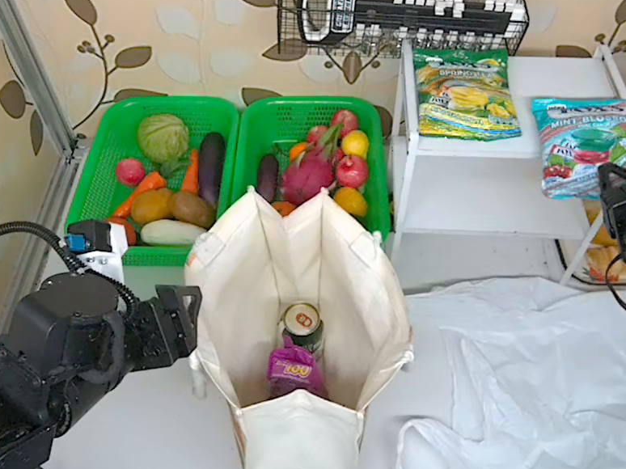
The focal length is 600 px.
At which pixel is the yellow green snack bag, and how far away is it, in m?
(463, 94), 0.777 m
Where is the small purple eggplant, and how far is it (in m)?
(268, 168), 1.146 m
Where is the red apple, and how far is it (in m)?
(352, 171), 1.082 m
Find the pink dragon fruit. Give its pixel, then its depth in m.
(315, 172), 1.070 m
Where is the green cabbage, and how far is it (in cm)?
(164, 137), 113.0 cm
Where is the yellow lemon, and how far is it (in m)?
(354, 143), 1.123 m
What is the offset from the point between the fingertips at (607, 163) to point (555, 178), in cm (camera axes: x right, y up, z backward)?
-5.9, -1.7, -0.6
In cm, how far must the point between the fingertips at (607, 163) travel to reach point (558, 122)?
8.1
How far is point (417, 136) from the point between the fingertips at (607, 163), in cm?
22.3
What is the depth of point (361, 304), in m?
0.780
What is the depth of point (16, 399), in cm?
43.0
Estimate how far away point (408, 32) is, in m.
0.870
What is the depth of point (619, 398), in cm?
88.1
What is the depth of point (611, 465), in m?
0.788
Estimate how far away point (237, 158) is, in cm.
107.3
